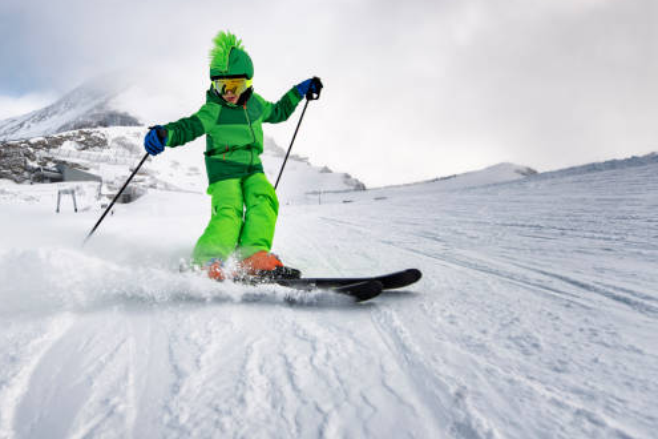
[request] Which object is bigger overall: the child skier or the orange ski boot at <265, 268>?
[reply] The larger object between the child skier and the orange ski boot at <265, 268> turns out to be the child skier.
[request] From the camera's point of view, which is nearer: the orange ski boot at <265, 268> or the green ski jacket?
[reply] Comparing the orange ski boot at <265, 268> with the green ski jacket, the nearer to the camera is the orange ski boot.
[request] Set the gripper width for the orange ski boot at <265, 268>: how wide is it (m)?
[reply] The orange ski boot at <265, 268> is approximately 0.12 m in width.
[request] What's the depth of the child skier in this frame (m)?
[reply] The child skier sits 2.05 m from the camera.
